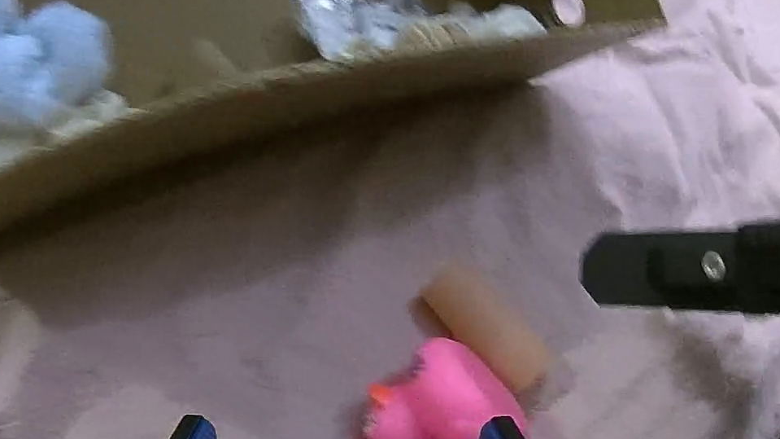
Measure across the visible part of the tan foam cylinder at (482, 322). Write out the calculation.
Real size ≈ 5.1 cm
Edges: (438, 275), (537, 381)
Apparent size = √((537 − 438)² + (381 − 275)²) = 145 px
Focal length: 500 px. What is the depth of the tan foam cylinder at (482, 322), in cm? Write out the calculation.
Distance from the camera = focal length × real size ÷ apparent size = 500 × 5.1 ÷ 145 = 17.6 cm
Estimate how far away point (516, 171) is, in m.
0.20
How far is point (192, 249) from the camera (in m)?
0.17
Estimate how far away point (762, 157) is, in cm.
21.4
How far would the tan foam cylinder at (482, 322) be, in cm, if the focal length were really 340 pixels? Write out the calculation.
Distance from the camera = focal length × real size ÷ apparent size = 340 × 5.1 ÷ 145 = 12.0 cm
